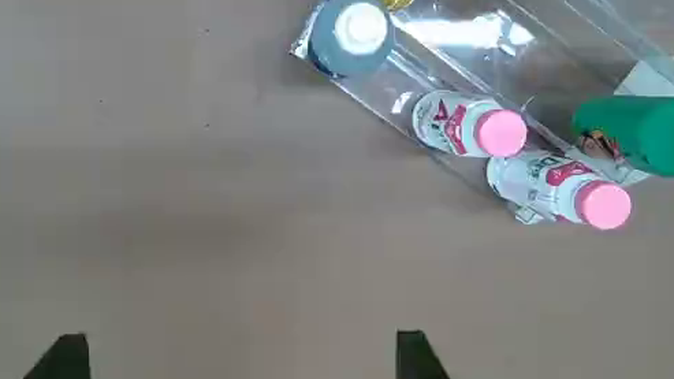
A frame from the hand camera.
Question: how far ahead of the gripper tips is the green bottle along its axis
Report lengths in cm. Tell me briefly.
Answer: Still 25.8 cm.

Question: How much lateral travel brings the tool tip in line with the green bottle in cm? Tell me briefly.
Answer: About 30.7 cm right, I think.

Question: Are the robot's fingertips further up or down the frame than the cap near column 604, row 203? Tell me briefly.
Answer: In the frame, the robot's fingertips appear further down.

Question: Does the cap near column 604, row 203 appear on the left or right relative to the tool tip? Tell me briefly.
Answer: That's right.

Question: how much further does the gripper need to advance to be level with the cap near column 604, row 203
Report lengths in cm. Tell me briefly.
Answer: That'd be 28.2 cm.

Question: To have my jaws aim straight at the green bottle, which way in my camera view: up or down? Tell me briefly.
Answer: Up, in its own frame.

